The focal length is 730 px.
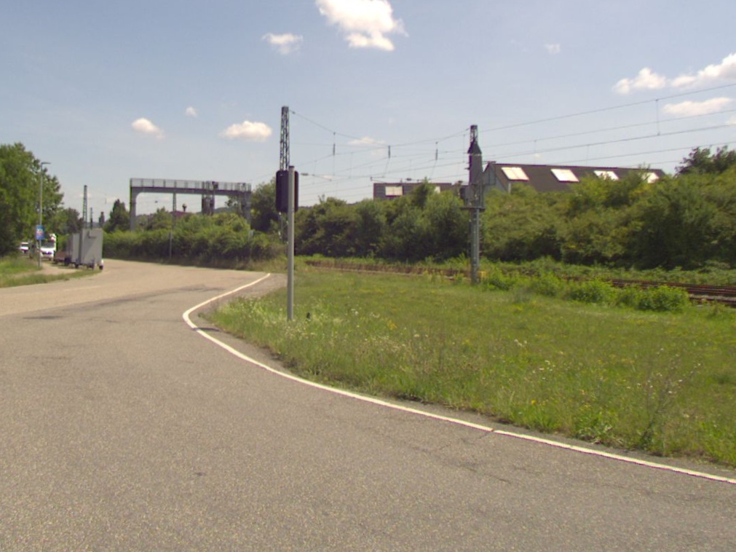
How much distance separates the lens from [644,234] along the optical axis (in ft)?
160

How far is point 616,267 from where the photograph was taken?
50635 millimetres

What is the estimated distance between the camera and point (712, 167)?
59173 mm

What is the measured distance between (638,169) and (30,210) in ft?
148

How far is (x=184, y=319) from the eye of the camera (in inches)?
589

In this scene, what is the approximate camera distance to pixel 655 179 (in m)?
57.8

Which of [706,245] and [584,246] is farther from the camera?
[584,246]

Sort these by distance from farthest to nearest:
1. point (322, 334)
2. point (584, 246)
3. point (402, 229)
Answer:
point (402, 229) → point (584, 246) → point (322, 334)

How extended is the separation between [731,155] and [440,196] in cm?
2580

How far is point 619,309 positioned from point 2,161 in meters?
44.7

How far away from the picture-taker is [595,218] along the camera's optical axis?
54.6 metres

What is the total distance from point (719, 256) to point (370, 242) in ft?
115

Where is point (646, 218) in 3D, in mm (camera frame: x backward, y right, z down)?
(-51482, 17672, -3769)

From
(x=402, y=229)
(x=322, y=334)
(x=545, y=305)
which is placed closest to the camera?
(x=322, y=334)

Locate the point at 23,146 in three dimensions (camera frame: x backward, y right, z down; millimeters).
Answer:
(-60197, -30666, -11179)

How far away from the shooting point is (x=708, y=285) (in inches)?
1530

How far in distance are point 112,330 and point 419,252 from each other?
185ft

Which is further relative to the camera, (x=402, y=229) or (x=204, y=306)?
(x=402, y=229)

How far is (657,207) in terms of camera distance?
48501 millimetres

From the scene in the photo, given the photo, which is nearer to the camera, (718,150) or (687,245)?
(687,245)

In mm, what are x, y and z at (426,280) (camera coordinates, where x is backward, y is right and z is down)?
(-36229, 2649, 148)

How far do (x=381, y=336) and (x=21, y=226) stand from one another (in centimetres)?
4773

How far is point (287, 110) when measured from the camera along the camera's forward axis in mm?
47848
